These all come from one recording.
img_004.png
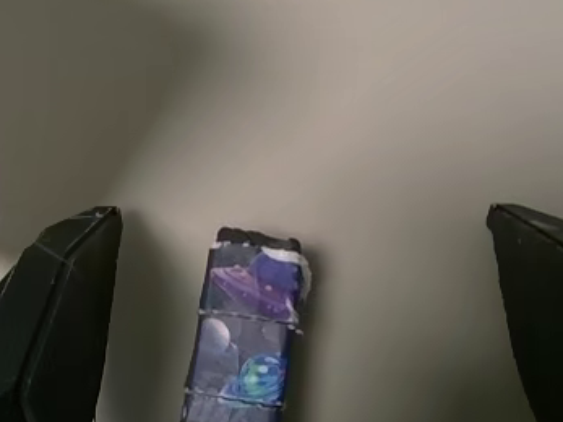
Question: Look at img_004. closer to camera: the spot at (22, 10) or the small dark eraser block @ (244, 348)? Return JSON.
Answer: {"result": "small dark eraser block @ (244, 348)"}

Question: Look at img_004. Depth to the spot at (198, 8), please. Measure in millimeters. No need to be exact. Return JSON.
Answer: {"result_mm": 130}

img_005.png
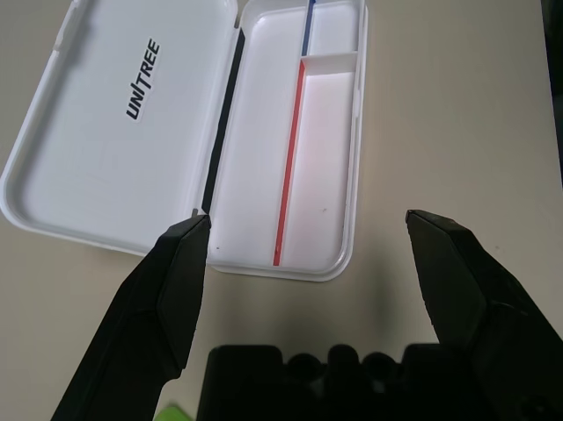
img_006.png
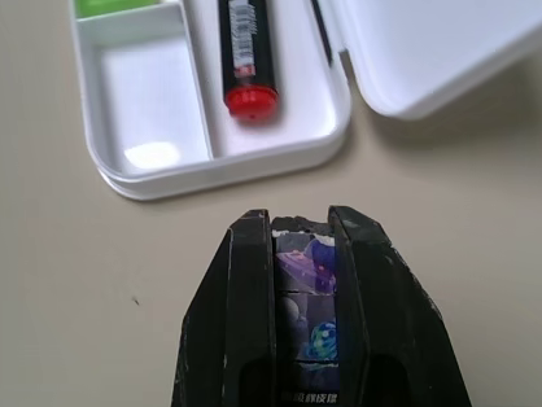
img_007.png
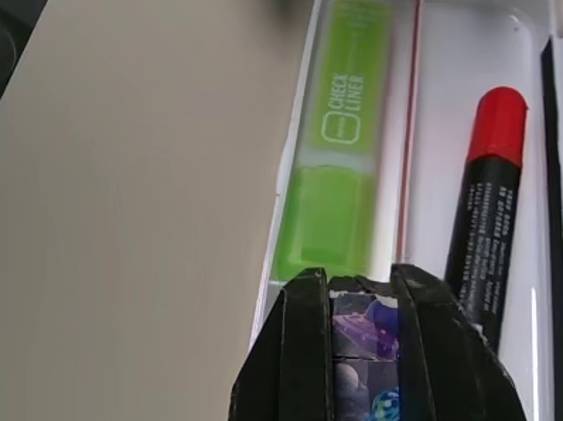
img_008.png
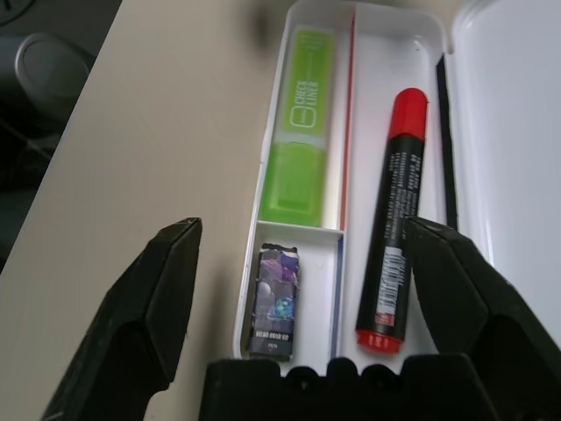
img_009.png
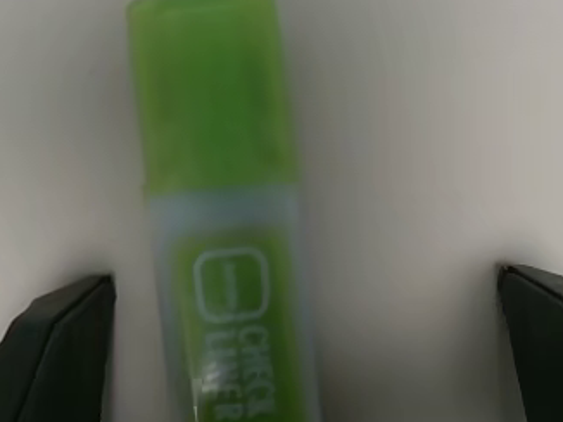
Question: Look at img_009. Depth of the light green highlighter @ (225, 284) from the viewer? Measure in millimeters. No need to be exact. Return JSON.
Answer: {"result_mm": 109}

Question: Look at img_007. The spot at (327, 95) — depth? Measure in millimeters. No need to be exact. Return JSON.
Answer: {"result_mm": 177}

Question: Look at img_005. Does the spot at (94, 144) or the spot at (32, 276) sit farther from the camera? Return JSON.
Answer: {"result": "spot at (32, 276)"}

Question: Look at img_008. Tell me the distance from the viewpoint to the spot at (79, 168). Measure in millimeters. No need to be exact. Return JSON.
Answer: {"result_mm": 160}

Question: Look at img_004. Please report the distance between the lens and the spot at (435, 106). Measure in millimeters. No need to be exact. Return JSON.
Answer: {"result_mm": 123}

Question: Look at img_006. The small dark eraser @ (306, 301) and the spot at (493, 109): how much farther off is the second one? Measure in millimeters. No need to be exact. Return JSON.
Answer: {"result_mm": 80}

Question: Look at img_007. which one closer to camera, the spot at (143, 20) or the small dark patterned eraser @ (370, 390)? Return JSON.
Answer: {"result": "small dark patterned eraser @ (370, 390)"}

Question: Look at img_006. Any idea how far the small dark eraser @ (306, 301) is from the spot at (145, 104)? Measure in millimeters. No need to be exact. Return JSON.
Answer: {"result_mm": 101}

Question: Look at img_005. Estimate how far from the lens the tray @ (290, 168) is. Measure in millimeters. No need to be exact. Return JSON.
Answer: {"result_mm": 205}

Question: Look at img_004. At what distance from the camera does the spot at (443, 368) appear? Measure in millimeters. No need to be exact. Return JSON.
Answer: {"result_mm": 111}

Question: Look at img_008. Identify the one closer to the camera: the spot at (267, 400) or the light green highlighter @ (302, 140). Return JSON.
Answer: {"result": "spot at (267, 400)"}

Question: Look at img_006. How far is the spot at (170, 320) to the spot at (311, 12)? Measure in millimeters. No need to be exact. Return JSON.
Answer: {"result_mm": 117}

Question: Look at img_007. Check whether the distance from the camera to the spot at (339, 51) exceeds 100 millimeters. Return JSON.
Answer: {"result": true}

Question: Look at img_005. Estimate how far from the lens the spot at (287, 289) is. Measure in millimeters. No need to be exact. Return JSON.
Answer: {"result_mm": 183}

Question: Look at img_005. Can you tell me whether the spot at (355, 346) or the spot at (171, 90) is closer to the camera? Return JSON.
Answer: {"result": "spot at (355, 346)"}

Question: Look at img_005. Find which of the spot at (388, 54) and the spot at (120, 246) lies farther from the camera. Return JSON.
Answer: {"result": "spot at (388, 54)"}

